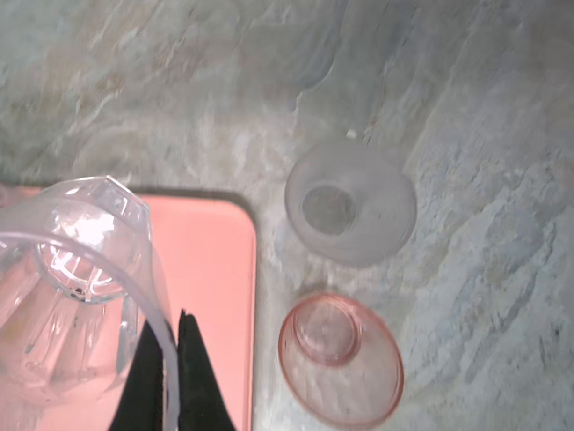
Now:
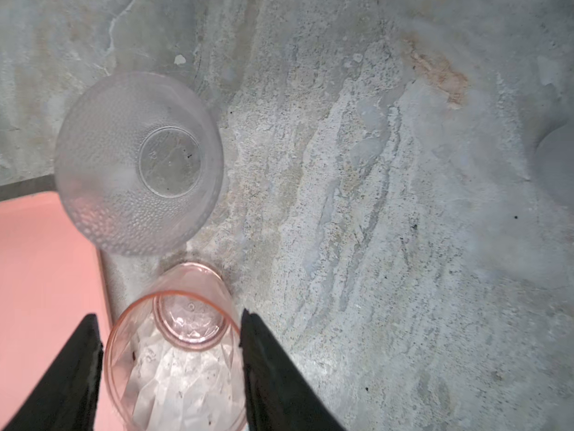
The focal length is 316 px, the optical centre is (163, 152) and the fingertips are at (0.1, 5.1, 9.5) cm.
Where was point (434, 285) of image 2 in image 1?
[570, 392]
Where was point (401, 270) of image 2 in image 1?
[535, 366]
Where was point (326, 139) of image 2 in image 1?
[475, 230]
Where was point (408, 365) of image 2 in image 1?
out of view
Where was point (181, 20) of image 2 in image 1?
[359, 105]
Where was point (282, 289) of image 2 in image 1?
[410, 343]
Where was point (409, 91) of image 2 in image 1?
[567, 212]
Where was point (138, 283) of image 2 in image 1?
[280, 296]
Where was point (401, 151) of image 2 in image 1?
[552, 261]
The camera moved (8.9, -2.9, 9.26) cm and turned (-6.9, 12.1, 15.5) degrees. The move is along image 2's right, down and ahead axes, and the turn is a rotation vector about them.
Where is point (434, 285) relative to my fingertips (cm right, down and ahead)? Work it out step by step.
Match in image 1: (570, 392)
Lens distortion: small, but non-square pixels can throw off triangulation
Depth by eye: about 21.0 cm
Right of the camera: about 18.0 cm
Down from the camera: about 8.3 cm
Offset = (right, down, depth) - fingertips = (18.0, 8.3, 21.0) - (0.1, 5.1, 9.5) = (17.9, 3.2, 11.5) cm
Would closing now pinch that exact spot? no
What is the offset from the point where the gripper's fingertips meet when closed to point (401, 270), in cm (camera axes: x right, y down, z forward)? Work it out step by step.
Match in image 1: (535, 366)
Lens distortion: small, but non-square pixels can throw off triangulation
Depth by eye: about 21.4 cm
Right of the camera: about 16.1 cm
Down from the camera: about 7.5 cm
Offset = (right, down, depth) - fingertips = (16.1, 7.5, 21.4) - (0.1, 5.1, 9.5) = (16.0, 2.4, 11.9) cm
Would closing now pinch that exact spot? no
